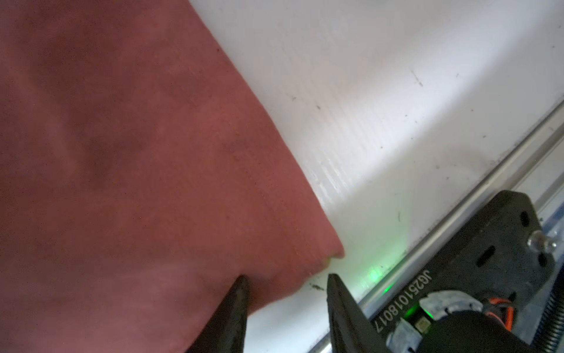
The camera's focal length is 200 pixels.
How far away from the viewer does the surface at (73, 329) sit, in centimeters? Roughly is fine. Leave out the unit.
8

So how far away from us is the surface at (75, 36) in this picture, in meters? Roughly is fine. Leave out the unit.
0.07

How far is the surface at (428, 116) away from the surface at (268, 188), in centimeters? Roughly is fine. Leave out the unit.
9

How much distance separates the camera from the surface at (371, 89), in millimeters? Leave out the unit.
99

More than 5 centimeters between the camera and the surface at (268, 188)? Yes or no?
Yes.

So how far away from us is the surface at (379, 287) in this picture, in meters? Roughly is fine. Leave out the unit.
0.12

